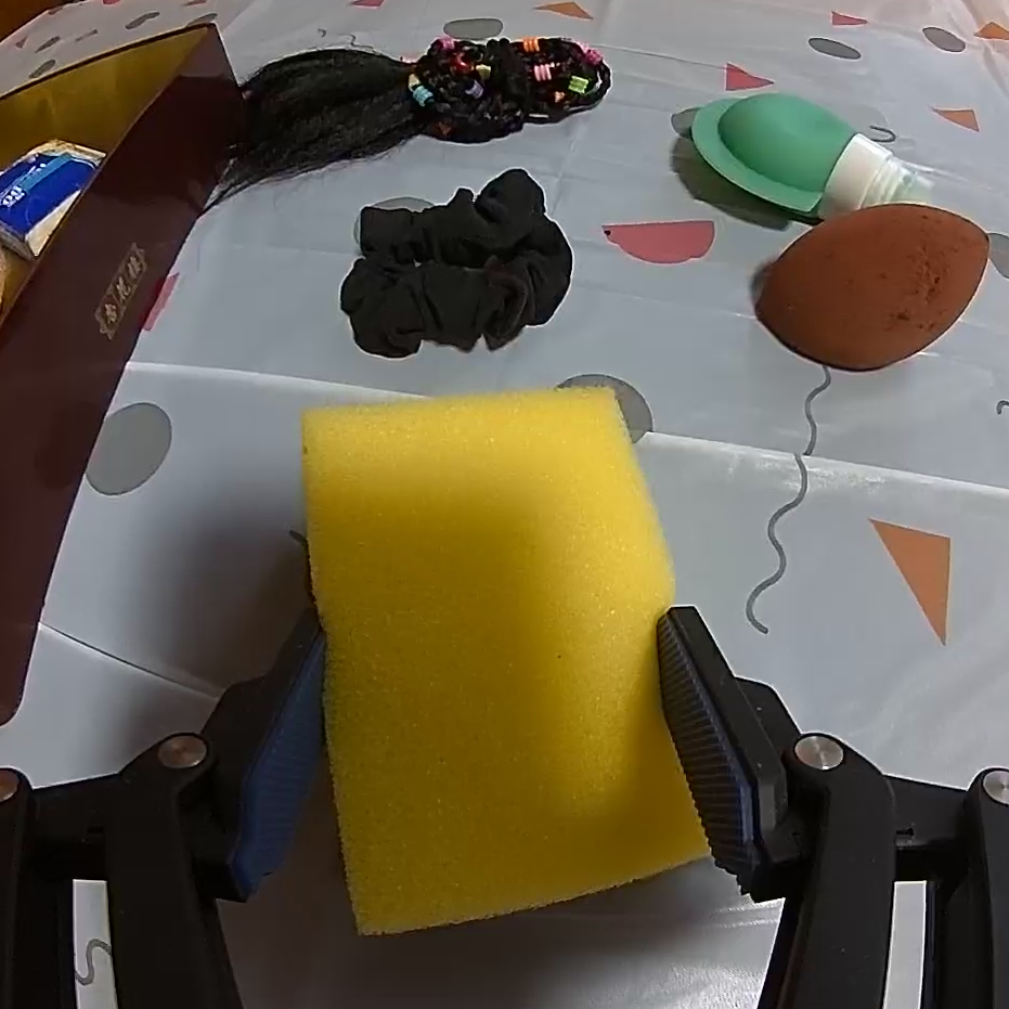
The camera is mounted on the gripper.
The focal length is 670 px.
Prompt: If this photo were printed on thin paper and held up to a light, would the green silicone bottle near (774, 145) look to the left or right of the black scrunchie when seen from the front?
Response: right

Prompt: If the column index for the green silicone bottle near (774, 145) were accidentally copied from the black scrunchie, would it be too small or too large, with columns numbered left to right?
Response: too small

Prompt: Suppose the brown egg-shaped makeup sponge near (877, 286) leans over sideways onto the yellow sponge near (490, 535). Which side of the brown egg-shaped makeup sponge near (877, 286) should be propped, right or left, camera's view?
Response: left

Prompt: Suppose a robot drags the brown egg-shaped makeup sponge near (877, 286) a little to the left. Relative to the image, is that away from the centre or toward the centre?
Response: toward the centre

